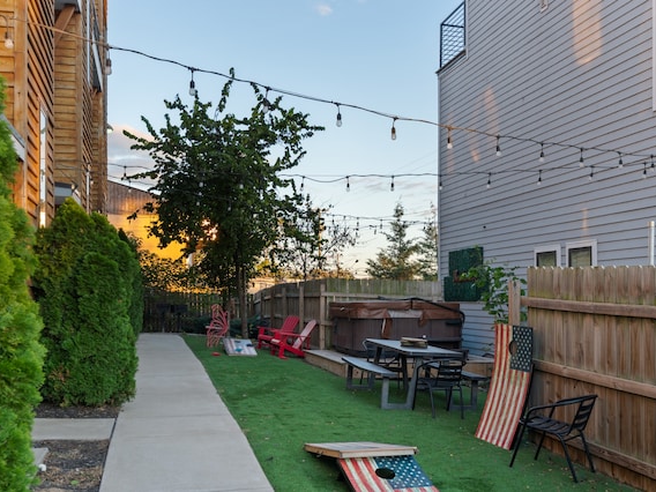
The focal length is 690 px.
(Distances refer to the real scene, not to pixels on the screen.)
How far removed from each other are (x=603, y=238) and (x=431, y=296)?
638 centimetres

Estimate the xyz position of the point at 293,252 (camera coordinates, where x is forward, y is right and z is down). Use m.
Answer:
(25.13, -1.24, 0.23)

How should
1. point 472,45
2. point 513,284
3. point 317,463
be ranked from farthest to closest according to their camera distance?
point 472,45, point 513,284, point 317,463

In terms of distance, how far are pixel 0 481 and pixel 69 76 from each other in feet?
31.5

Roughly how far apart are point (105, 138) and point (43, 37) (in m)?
11.3

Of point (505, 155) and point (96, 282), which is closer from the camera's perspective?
point (96, 282)

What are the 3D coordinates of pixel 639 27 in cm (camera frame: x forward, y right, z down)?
(990, 451, -317)

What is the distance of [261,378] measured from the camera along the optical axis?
38.1ft

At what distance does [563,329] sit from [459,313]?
7290mm

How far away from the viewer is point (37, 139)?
789 cm

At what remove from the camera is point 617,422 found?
5.94m

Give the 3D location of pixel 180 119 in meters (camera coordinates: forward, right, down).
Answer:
(20.14, -4.29, -3.68)

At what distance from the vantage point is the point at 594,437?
6265 mm

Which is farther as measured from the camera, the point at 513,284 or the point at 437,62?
the point at 437,62

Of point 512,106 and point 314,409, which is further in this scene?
point 512,106

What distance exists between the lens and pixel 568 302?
6.66m

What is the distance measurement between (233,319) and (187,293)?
2028mm

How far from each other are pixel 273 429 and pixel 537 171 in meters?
7.46

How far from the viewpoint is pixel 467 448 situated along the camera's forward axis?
22.4 ft

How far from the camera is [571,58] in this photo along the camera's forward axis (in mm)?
11558

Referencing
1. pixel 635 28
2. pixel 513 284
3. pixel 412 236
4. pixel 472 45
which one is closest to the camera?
pixel 513 284

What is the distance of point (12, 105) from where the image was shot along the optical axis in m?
6.61

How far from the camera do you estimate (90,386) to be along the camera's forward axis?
25.3 ft
